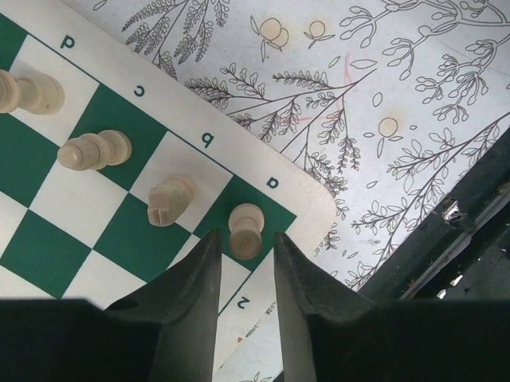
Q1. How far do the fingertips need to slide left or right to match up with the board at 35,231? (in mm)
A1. I need to move sideways to line up with the board at 35,231, and the move is 109mm to the left.

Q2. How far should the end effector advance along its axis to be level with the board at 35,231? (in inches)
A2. Counting only the direction the gripper points, the board at 35,231 is ahead of the jaw tips by 0.6in.

